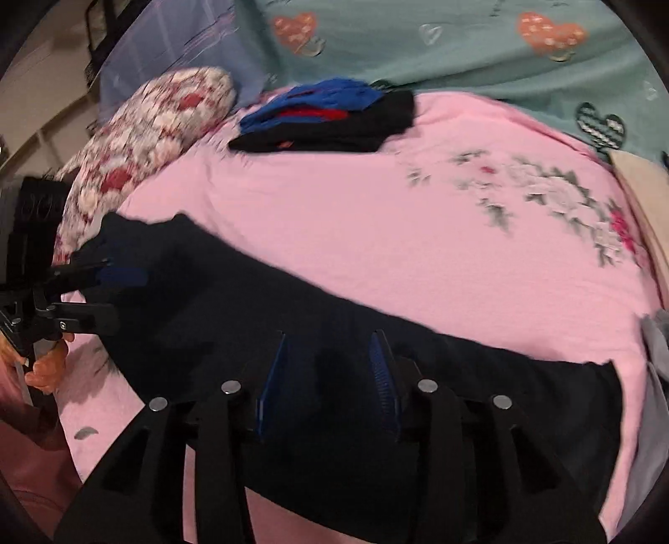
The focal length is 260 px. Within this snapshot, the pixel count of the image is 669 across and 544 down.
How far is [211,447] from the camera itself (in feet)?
0.160

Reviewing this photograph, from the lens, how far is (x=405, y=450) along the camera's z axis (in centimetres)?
11.0

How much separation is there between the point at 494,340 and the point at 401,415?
13.8 cm

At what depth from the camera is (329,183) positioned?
320mm

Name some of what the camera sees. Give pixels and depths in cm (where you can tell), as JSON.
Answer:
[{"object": "pink bed", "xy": [376, 218], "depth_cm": 26.7}, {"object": "dark pants", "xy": [334, 334]}]

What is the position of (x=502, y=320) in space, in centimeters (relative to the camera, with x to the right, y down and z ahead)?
(13.9, 3.8, 17.2)

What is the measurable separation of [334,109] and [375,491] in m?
0.457

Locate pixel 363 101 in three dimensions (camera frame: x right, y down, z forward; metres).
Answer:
(0.055, -0.289, 0.362)

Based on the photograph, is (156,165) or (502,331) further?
(156,165)

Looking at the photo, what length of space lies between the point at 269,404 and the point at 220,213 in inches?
11.86

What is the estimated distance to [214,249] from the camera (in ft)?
0.765

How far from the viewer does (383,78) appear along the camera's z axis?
0.451 meters

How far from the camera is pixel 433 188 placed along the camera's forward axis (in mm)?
284

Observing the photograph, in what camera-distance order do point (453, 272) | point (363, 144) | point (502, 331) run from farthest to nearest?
1. point (363, 144)
2. point (453, 272)
3. point (502, 331)

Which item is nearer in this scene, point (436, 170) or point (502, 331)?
point (502, 331)

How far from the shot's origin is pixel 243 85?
1.828 feet

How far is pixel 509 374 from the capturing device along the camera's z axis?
0.131m

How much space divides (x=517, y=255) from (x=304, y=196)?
10.06 inches
